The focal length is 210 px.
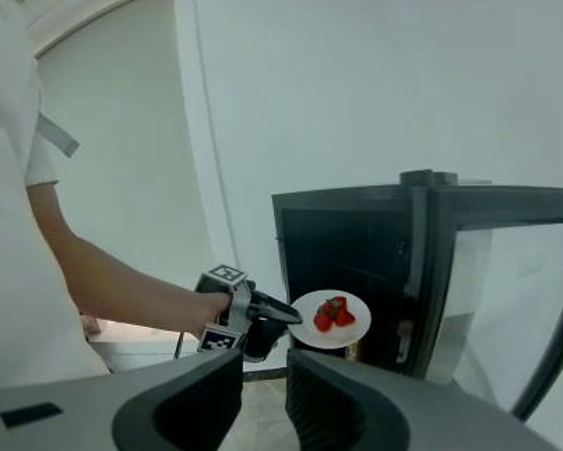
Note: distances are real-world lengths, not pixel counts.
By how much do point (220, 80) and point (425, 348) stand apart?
1079 mm

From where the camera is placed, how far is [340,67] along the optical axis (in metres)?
0.828

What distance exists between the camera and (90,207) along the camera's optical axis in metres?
0.985

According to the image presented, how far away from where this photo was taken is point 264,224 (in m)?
0.926

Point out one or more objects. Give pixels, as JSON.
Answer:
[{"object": "fridge", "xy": [352, 260]}, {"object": "plate", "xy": [330, 319]}]

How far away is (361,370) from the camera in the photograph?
0.076 meters

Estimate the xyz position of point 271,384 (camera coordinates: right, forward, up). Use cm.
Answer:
(-4.8, 104.6, -94.3)

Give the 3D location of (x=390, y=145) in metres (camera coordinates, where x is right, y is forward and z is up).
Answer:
(0.483, 0.875, 0.360)

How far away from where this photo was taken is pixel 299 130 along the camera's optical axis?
34.06 inches

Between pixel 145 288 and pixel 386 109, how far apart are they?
3.518ft

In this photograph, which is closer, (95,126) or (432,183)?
(432,183)

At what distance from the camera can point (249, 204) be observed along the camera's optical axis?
908 mm

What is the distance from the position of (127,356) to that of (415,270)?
1.712 meters

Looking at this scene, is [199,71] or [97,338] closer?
[199,71]

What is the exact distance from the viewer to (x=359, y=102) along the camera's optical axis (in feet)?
2.784

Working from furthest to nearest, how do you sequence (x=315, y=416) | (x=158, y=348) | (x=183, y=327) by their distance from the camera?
(x=158, y=348), (x=183, y=327), (x=315, y=416)

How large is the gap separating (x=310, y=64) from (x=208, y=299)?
39.50 inches

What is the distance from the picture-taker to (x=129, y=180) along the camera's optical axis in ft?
3.177
